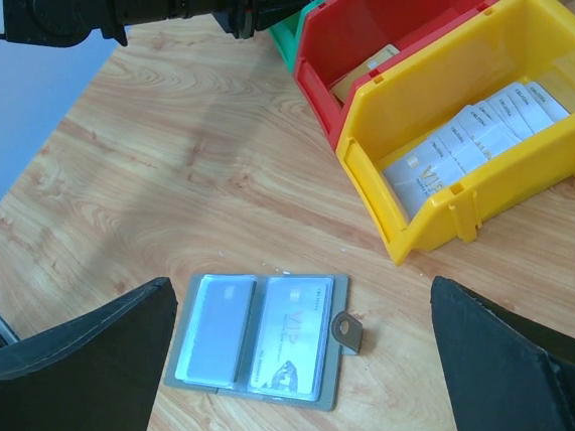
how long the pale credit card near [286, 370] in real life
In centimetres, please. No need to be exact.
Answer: Around 9 centimetres.
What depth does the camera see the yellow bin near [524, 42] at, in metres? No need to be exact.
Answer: Around 0.32 metres.
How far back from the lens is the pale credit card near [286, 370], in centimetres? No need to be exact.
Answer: Around 33 centimetres.
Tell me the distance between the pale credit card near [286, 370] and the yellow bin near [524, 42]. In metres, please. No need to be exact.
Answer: Around 0.31 metres.
